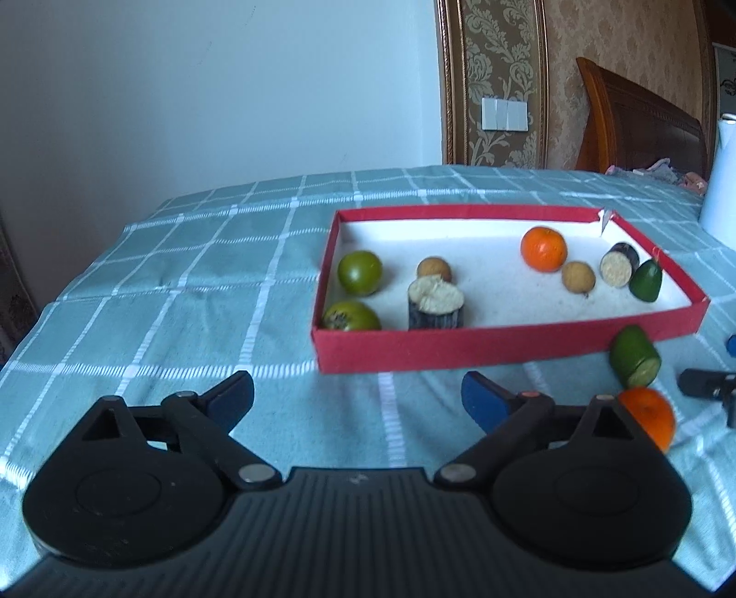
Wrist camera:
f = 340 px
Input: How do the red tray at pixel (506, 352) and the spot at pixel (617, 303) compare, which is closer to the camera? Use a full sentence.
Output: Of the red tray at pixel (506, 352) and the spot at pixel (617, 303), the one in front from the camera's view is the red tray at pixel (506, 352).
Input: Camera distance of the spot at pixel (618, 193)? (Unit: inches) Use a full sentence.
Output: In camera coordinates, the spot at pixel (618, 193) has a depth of 18.9 inches.
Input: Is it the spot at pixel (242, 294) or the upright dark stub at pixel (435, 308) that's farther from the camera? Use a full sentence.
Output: Between the spot at pixel (242, 294) and the upright dark stub at pixel (435, 308), the one lying at greater depth is the spot at pixel (242, 294).
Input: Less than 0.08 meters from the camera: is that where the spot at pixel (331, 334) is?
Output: No
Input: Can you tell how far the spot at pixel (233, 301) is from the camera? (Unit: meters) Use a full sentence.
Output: The spot at pixel (233, 301) lies at roughly 0.268 meters from the camera.
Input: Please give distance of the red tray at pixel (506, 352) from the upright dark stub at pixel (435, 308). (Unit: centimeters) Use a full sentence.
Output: Going straight from the red tray at pixel (506, 352) to the upright dark stub at pixel (435, 308) covers 4.9 centimeters.
